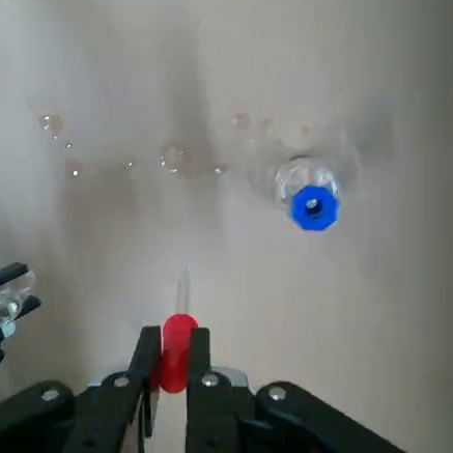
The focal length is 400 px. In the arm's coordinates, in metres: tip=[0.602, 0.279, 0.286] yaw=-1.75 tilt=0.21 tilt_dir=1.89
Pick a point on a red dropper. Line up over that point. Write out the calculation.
Red dropper: at (176, 341)
Spot straight below the gripper: (241, 200)
Offset right in the image ≈ 0.002 m
Offset up in the image ≈ 0.006 m (as if seen from straight overhead; perspective puts the point's pixel below the landing spot)
Image right, in the arm's axes = (cos(yaw), sin(yaw)) = (cos(-1.75), sin(-1.75)) = (-0.178, -0.984)
Image up, in the arm's axes = (-sin(yaw), cos(yaw)) = (0.984, -0.178)
Move = offset right × image right + offset up × image up = 0.002 × (-0.178, -0.984) + 0.006 × (0.984, -0.178) = (0.006, -0.003) m
Target = tip + move = (0.602, 0.279) + (0.006, -0.003) = (0.608, 0.276) m
Length of the move = √(0.006² + (-0.003)²) = 0.007 m
Lined up before moving (within 0.02 m)? 0.007 < 0.02, so yes
